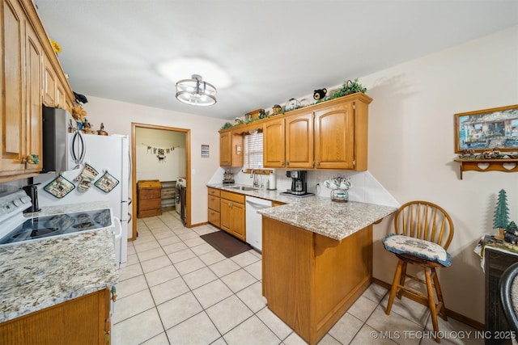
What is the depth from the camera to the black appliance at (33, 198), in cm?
174.3
